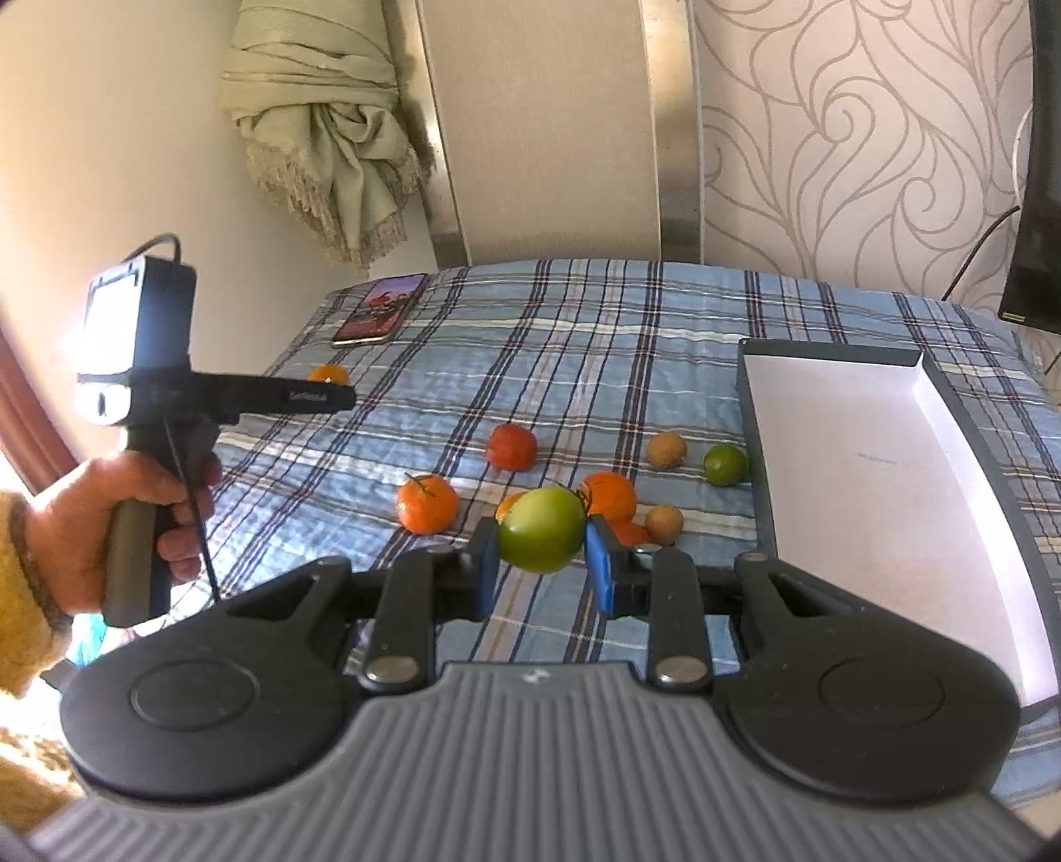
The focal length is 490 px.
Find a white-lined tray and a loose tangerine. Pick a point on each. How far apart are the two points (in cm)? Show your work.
White-lined tray: at (863, 451), depth: about 29.6 cm
Loose tangerine: at (428, 502), depth: about 29.1 cm
Difference in the image plane: about 29.9 cm
Depth difference = 29.6 - 29.1 = 0.5 cm
Distance = sqrt(difference in the image plane^2 + depth difference^2) = sqrt(29.9^2 + 0.5^2) = 29.9 cm
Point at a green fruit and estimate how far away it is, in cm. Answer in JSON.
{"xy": [541, 529], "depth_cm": 12.8}
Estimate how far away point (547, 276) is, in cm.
54.6
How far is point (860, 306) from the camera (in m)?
0.443
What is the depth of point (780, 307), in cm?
46.2
